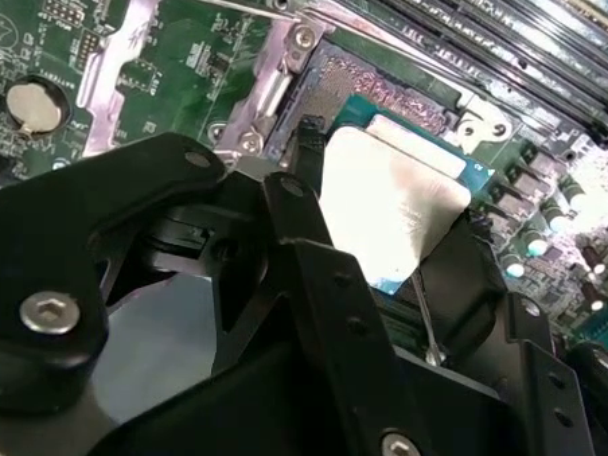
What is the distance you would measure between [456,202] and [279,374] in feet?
0.295

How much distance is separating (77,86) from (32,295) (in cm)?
16.7

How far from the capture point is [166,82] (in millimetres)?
205

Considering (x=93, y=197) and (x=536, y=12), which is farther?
(x=536, y=12)

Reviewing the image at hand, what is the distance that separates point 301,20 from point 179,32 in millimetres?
45

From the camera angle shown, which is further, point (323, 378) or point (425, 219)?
point (425, 219)

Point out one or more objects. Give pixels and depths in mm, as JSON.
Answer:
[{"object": "cpu", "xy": [393, 199], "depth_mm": 146}]

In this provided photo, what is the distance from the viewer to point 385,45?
187 mm

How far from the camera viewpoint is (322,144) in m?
0.137

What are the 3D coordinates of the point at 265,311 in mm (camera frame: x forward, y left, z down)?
(90, 6, 14)

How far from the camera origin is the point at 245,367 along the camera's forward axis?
7.3 cm

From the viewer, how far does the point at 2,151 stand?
0.750 ft

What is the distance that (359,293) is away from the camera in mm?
83

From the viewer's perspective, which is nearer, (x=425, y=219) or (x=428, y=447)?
(x=428, y=447)

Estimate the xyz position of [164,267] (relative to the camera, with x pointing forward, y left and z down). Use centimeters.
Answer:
(10.4, 2.6, 0.7)

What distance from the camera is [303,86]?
195mm

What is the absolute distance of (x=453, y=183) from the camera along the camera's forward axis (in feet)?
0.467
